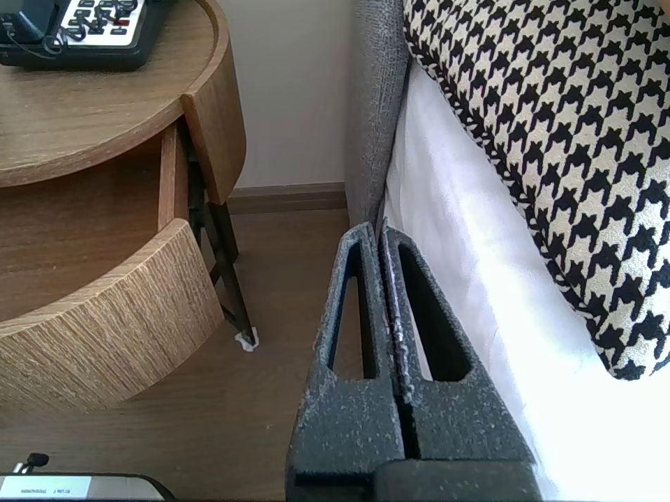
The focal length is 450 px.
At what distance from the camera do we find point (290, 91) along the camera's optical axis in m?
0.85

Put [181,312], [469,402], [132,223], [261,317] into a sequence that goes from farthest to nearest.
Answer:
1. [261,317]
2. [132,223]
3. [181,312]
4. [469,402]

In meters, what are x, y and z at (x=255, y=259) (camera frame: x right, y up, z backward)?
(-0.183, -0.020, -1.024)

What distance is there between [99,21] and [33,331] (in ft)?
1.06

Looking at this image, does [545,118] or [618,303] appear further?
[545,118]

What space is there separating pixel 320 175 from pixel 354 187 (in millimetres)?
337

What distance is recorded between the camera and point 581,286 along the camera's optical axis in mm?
199

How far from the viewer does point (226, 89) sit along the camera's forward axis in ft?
1.50

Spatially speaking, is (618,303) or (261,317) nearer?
(618,303)

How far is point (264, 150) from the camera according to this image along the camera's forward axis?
38.30 inches

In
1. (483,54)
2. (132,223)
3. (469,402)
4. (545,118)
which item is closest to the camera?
(469,402)

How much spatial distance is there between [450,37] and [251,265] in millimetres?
808

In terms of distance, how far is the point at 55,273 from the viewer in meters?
0.40

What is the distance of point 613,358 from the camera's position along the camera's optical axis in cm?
19.7

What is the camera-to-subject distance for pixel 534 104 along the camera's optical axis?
217 mm

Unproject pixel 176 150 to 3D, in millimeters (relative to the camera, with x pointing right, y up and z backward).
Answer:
(-151, 95, -425)

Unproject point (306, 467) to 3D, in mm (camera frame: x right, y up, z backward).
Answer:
(-4, -30, -61)

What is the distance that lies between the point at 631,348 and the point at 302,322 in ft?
2.51

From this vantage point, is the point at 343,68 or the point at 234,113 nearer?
the point at 234,113

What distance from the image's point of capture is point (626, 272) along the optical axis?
185 mm

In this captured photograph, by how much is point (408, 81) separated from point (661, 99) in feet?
1.05

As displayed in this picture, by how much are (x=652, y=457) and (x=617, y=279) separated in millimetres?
102

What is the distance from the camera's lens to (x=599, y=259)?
0.19 m
